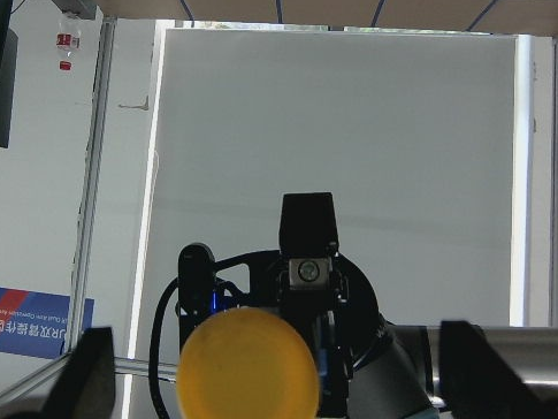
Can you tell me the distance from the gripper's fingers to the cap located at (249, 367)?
1.2 centimeters
